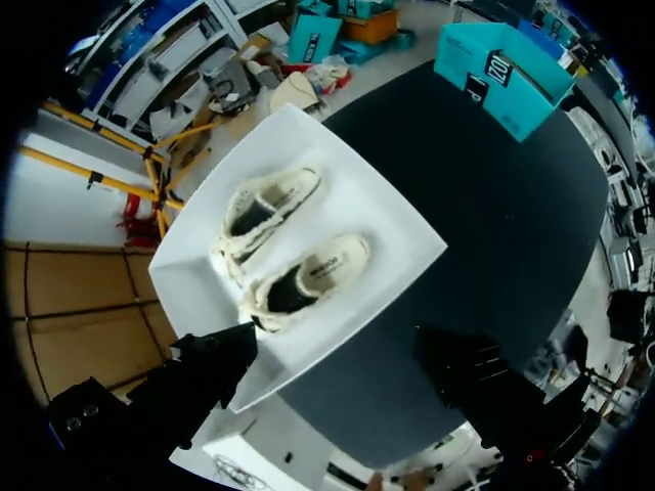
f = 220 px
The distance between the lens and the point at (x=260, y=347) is 15.1 inches.
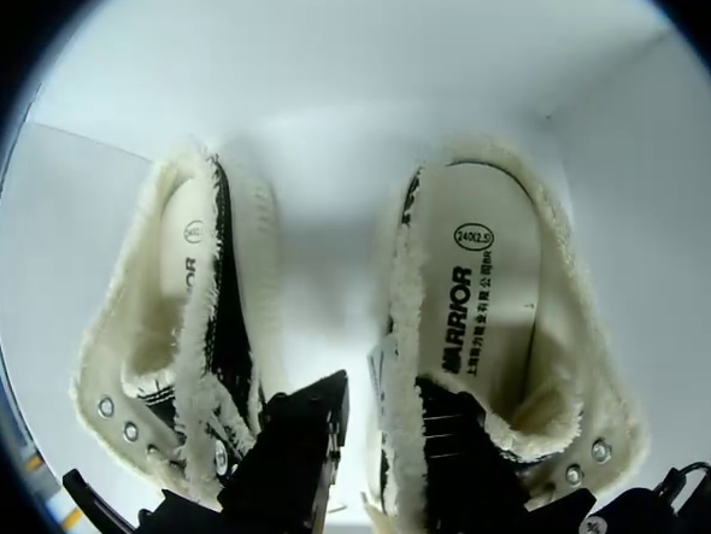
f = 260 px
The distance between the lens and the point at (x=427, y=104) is 4.9 inches.
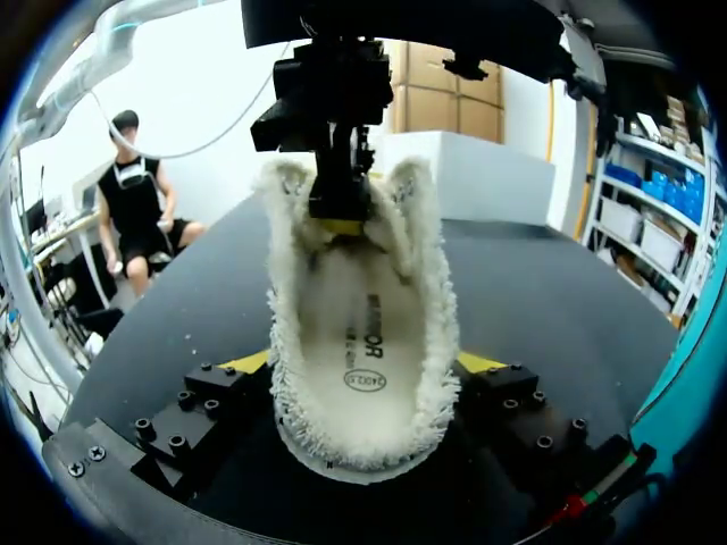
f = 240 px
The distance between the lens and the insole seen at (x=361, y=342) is 4.6 inches.
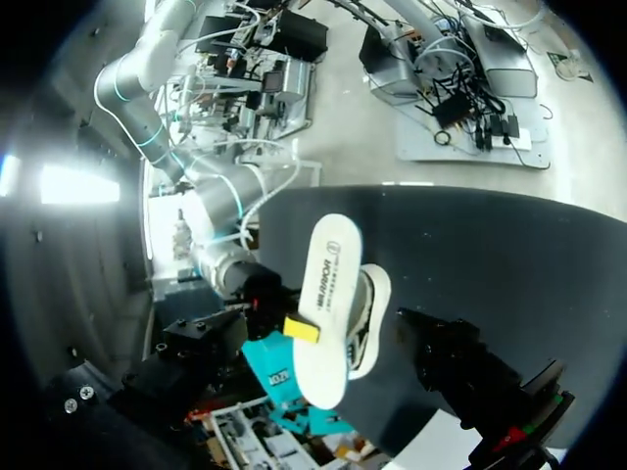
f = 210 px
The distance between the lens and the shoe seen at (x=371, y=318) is 13.0 inches.
